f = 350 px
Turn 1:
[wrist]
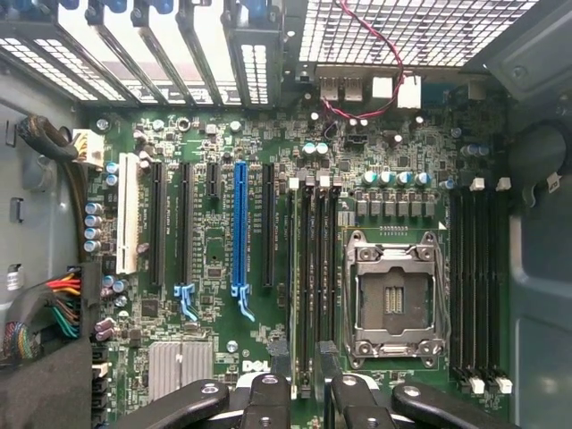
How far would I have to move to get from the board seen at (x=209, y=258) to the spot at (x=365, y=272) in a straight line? Roughly 4.6 inches.
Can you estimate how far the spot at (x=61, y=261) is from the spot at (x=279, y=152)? Roughly 6.9 inches.
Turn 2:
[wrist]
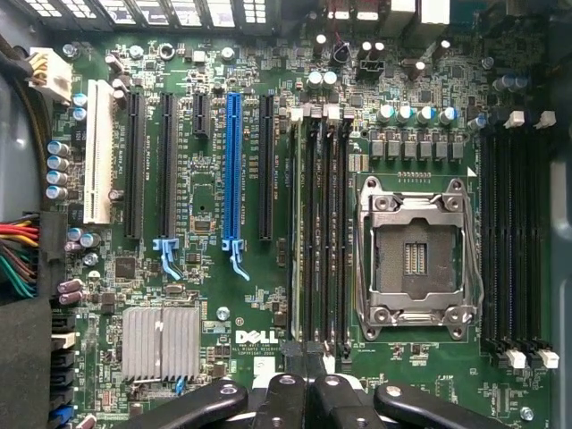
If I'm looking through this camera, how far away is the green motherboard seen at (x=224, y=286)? Roughly 8.7 inches.
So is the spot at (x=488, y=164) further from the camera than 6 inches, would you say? Yes.
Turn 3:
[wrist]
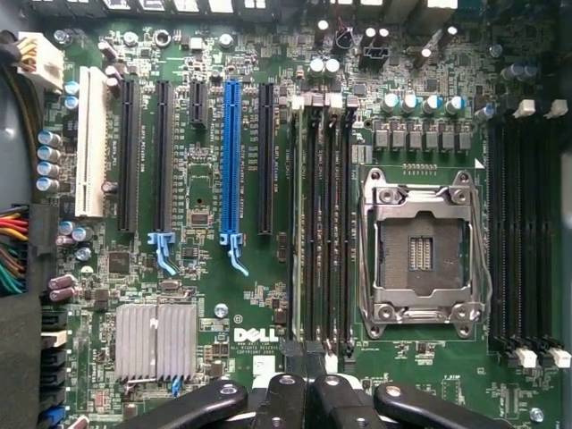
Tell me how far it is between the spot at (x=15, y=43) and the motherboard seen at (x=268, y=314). Roughly 7.9 inches.
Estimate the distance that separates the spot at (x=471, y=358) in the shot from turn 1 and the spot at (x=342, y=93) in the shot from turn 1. Roughly 8.8 inches.
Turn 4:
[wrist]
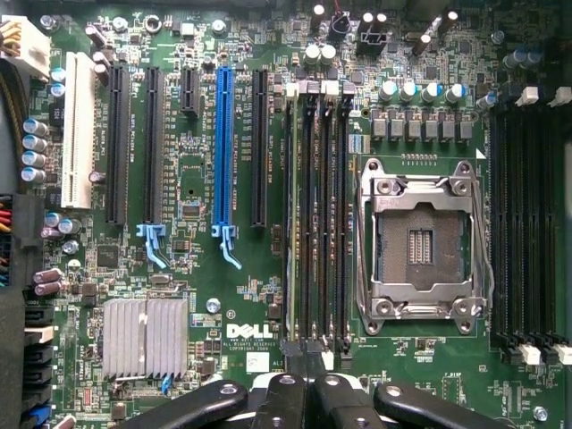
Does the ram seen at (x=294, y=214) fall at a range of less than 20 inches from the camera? Yes.
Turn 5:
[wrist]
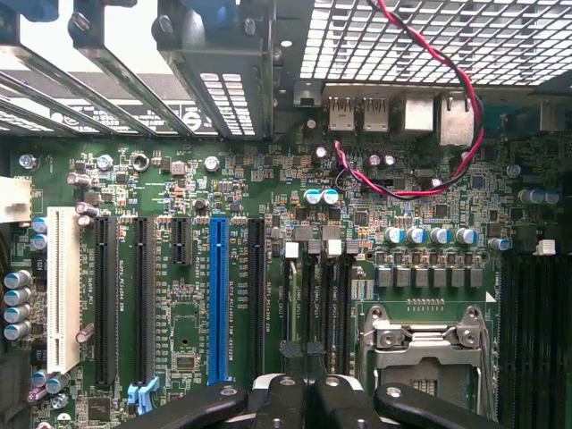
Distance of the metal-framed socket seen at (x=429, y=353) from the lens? Roughly 7.6 inches.
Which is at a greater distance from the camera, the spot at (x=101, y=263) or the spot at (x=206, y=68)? The spot at (x=101, y=263).
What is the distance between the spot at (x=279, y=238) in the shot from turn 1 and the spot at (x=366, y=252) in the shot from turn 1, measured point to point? Roughly 2.6 inches.
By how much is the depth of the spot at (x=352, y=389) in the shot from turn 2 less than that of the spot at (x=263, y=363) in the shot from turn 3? 4.6 inches.
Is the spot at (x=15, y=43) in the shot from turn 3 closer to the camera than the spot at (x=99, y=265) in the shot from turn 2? Yes.
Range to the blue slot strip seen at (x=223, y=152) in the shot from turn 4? Roughly 8.0 inches.
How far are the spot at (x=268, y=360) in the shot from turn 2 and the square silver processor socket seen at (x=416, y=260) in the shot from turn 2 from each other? Roughly 4.5 inches.
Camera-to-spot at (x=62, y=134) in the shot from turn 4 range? Roughly 8.1 inches.
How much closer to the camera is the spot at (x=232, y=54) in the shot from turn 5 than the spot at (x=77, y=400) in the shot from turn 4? 4.5 inches.
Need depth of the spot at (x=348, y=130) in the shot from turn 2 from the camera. Roughly 8.5 inches.
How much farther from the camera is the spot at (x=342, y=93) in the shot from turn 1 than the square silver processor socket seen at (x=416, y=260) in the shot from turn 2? 1.5 inches.
